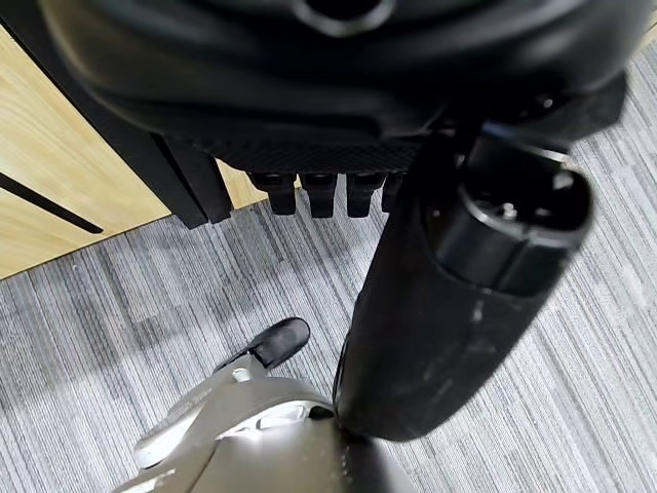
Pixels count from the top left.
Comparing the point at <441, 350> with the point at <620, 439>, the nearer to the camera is the point at <441, 350>.
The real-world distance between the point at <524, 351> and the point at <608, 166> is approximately 58 cm.
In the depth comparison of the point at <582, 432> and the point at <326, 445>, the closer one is the point at <326, 445>.
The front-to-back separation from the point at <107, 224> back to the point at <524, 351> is 20 cm.
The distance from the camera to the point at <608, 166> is 85 cm.
